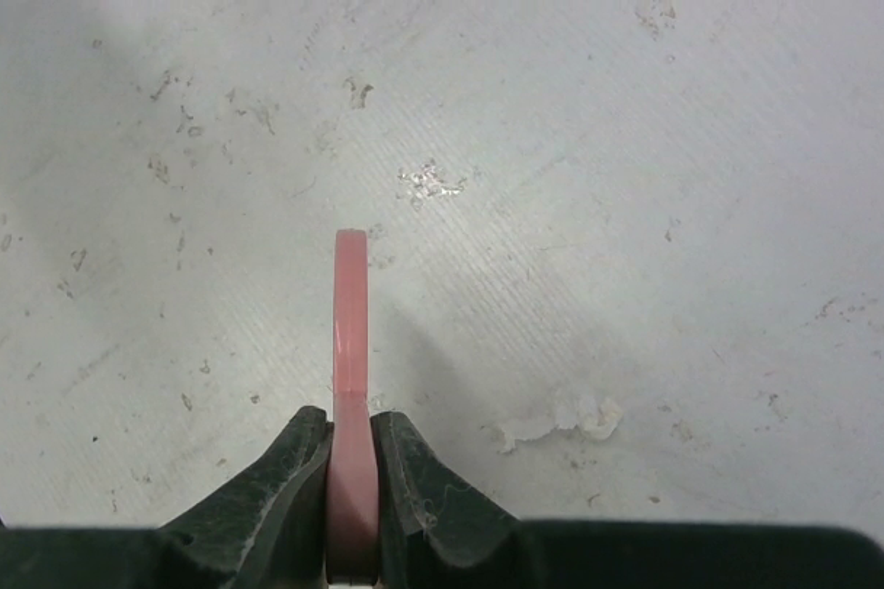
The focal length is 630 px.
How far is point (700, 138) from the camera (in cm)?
31.6
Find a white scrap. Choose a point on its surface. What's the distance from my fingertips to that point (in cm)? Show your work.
Where the fingertips would meet: pixel (350, 425), depth ≈ 14.9 cm
White scrap: pixel (570, 413), depth ≈ 32.5 cm
Forward = object depth - fingertip depth = 32.5 - 14.9 = 17.6 cm
Right of the fingertips ≈ 11.0 cm
Down from the fingertips ≈ 1.6 cm
Distance = √(forward² + right² + down²) = √(17.6² + 11.0² + 1.6²) = 20.8 cm
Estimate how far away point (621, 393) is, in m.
0.320
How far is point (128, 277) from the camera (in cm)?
39.7
